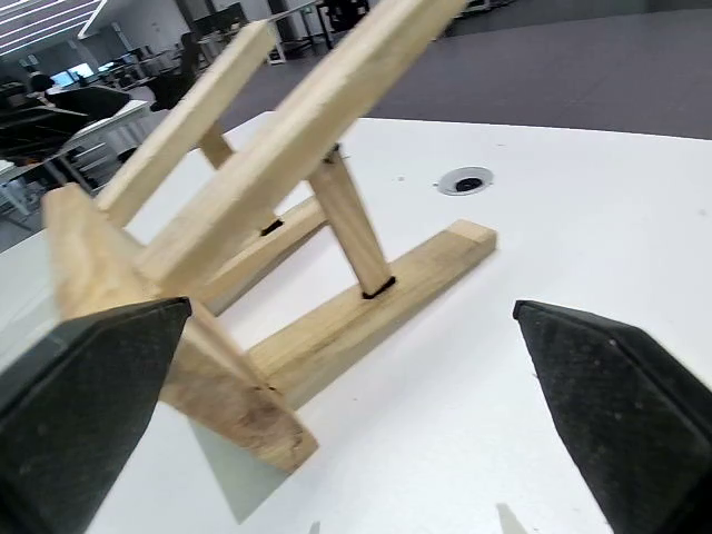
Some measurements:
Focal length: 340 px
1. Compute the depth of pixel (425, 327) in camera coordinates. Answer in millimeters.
It's about 243 millimeters away.
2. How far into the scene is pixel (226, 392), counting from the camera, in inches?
It's about 5.7 inches away.
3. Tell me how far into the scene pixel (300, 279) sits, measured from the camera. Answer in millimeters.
It's 328 millimeters away.
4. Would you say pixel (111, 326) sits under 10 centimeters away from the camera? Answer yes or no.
yes
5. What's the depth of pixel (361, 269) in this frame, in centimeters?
Estimated at 23.0 centimeters.
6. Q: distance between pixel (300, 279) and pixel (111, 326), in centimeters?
I'd say 26.1 centimeters.
